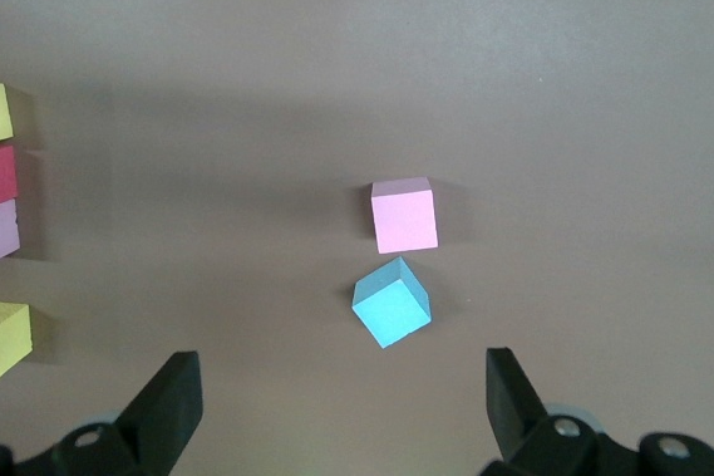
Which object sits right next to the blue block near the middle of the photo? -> A pink block
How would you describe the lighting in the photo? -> The lighting is dim and soft, with faint shadows beside the blocks.
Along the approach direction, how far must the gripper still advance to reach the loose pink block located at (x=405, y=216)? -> Approx. 31.1 centimeters
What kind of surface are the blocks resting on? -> They are resting on a plain, smooth greyish-brown surface.
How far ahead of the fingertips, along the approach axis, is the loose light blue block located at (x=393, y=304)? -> Approx. 32.8 centimeters
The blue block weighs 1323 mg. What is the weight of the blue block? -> 1323 mg
